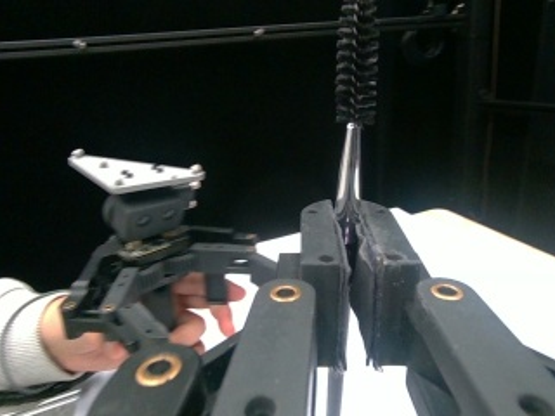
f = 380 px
Comparing the point at x=248, y=283 and the thin brush located at x=356, y=59, the smaller distance from the camera belongs to the thin brush located at x=356, y=59.
Depth-wise, of the point at x=448, y=118 and the point at x=127, y=45, the nearer is the point at x=127, y=45.
Looking through the camera, the point at x=35, y=162 is about 102.9 cm away.
In camera coordinates, the point at x=193, y=179 has a depth of 29.0 cm.
